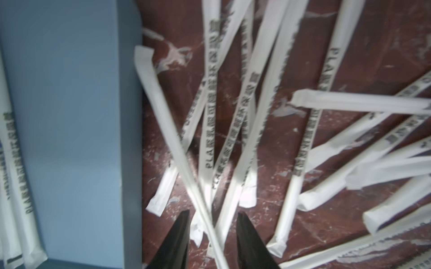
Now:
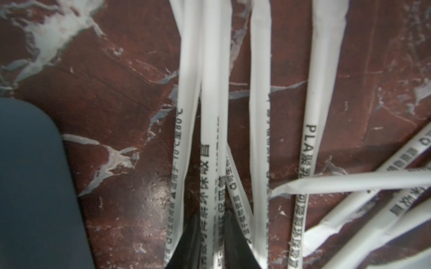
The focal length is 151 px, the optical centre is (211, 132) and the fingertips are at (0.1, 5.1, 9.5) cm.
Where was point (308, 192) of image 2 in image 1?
[321, 107]
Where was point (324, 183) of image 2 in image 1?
[337, 98]
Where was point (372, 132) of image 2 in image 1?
[383, 69]
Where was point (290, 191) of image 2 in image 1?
[306, 101]
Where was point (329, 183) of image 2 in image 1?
[342, 98]
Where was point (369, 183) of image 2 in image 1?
[375, 107]
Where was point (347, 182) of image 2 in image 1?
[357, 101]
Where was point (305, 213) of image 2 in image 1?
[315, 128]
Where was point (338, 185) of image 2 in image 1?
[349, 102]
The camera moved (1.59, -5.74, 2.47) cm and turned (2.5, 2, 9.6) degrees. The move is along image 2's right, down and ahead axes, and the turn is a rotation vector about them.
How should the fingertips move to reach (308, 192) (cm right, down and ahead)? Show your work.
Match in image 1: (321, 107)
Lens distortion: small
With the camera's turn undone = (321, 107) rotated by (-2.5, -2, -9.6) degrees = (307, 97)
Shift in y = 97 - 192 = -95 px
Pixels from centre = 97 - 132 = -35 px
Depth = (focal length × move down - pixels from centre × move ahead) / shift = (151 × (-5.74) - (-35) × 2.47) / (-95) = (-866.74 - (-86.45)) / (-95) = -780.29 / (-95) = 8.2 cm
Right of the camera ≈ 5.3 cm
Down from the camera ≈ 3.1 cm
Offset = (right, down, depth) - fingertips = (5.3, 3.1, 8.2) - (0.1, 5.1, 9.5) = (5.2, -2.0, -1.3) cm
Between the fingers? no
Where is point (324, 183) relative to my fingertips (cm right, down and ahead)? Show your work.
Match in image 1: (337, 98)
Lens distortion: small
With the camera's turn undone = (337, 98) rotated by (-2.5, -2, -9.6) degrees = (320, 86)
Shift in y = 86 - 183 = -97 px
Pixels from centre = 86 - 132 = -46 px
Depth = (focal length × move down - pixels from centre × move ahead) / shift = (151 × (-5.74) - (-46) × 2.47) / (-97) = (-866.74 - (-113.62)) / (-97) = -753.12 / (-97) = 7.8 cm
Right of the camera = (x - centre x) × depth / focal length = (324 - 211) × 7.8 / 151 = 5.8 cm
Down from the camera = (y - centre y) × depth / focal length = (183 - 132) × 7.8 / 151 = 2.6 cm
Offset = (right, down, depth) - fingertips = (5.8, 2.6, 7.8) - (0.1, 5.1, 9.5) = (5.7, -2.5, -1.7) cm
Between the fingers? no
